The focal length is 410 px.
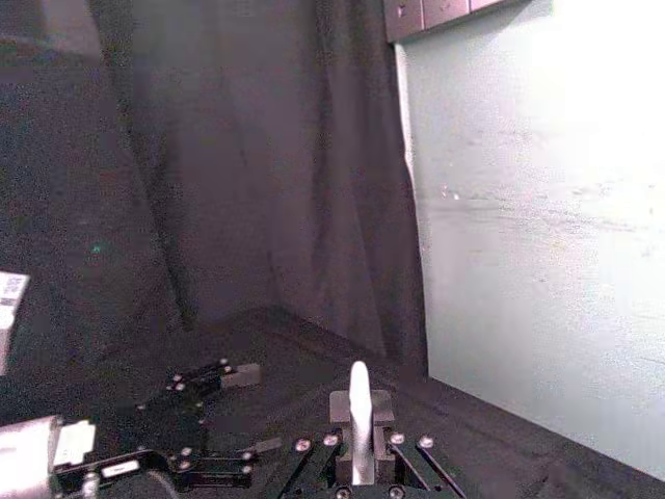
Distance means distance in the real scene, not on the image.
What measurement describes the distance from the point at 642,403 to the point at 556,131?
0.436 meters

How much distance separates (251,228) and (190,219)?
0.379ft

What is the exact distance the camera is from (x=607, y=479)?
34.4 centimetres

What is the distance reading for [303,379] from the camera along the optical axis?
1.845ft

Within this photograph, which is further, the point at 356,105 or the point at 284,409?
the point at 356,105

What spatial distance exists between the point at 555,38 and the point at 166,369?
76.7 cm

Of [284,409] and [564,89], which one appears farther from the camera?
[564,89]

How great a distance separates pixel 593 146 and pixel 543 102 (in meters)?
0.099

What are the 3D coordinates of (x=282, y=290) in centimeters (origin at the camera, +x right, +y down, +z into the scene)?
(-10.4, 8.4, 85.3)

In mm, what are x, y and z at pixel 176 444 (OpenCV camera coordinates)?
(-112, 140, 292)

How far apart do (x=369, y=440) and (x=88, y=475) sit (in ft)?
0.767

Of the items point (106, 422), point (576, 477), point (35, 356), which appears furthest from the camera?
point (35, 356)

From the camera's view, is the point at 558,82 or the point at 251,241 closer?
the point at 558,82

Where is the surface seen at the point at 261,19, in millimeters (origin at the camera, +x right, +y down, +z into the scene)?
(-122, -399, 701)

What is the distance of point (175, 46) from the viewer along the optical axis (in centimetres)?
66.0

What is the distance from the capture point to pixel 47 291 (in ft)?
2.070

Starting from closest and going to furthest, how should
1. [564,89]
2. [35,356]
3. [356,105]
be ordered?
[564,89], [35,356], [356,105]

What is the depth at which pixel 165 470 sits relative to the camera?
0.962ft

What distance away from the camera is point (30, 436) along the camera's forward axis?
272mm

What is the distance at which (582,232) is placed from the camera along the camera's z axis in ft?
2.043

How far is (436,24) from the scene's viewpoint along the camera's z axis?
678mm

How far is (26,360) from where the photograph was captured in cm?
63.6

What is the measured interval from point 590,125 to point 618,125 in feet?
0.114
